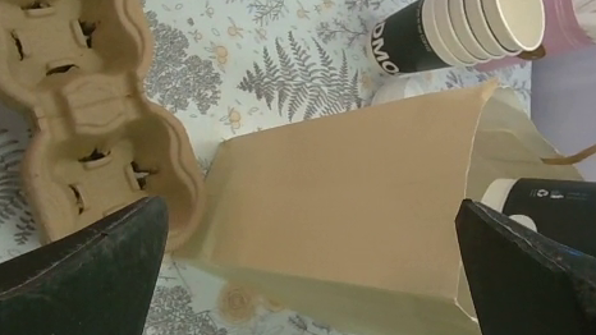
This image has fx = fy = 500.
What lateral offset do the fingertips have to make up to be aligned with the twisted paper handle (metres)? Digits only. Count left as positive.
-0.146

What lateral offset do the fingertips have to make up to be aligned with the tan paper bag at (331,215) (metres)? Digits only. Use signs: + is left.
-0.009

How far ahead of the fingertips, in the direction they point, is the tan paper bag (metres)? Digits only.
0.069

find the forward offset of the twisted paper handle from the fingertips along the tool axis
Use metres. Digits only.
0.094

